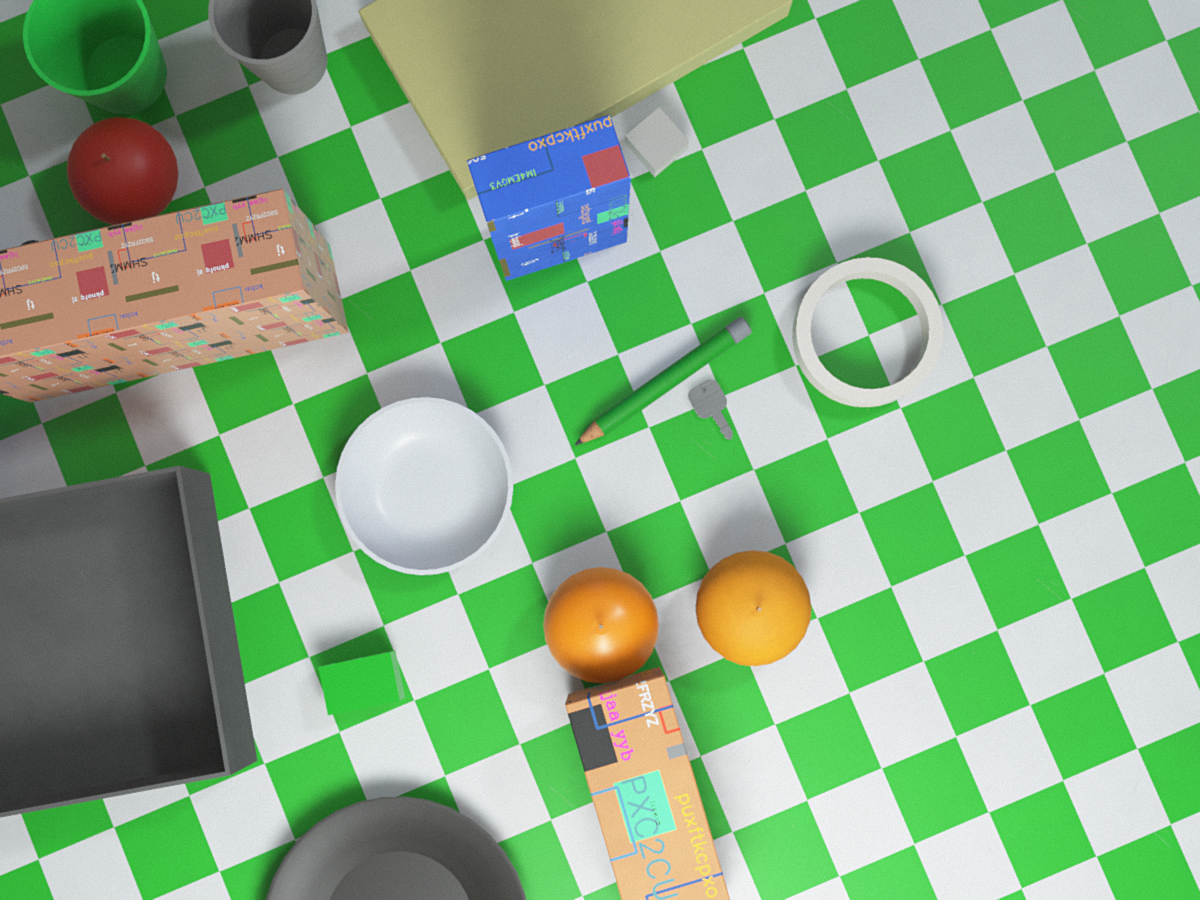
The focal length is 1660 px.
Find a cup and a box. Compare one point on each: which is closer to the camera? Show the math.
Cup: pixel (97, 51), depth ≈ 109.8 cm
Box: pixel (554, 196), depth ≈ 91.3 cm
Compare the depths: 91.3 < 109.8
Answer: box
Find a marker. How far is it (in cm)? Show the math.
Pixel: (667, 380)
Edges: (575, 444), (747, 323)
Apparent size = sqrt((747 - 575)^2 + (444 - 323)^2) = 210 px
Real size ≈ 13.6 cm
Depth = focal length * real size / apparent size = 1660 * 13.6 / 210 = 107.5 cm
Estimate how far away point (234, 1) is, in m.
1.03
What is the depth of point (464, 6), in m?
1.07
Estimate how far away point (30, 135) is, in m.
1.10
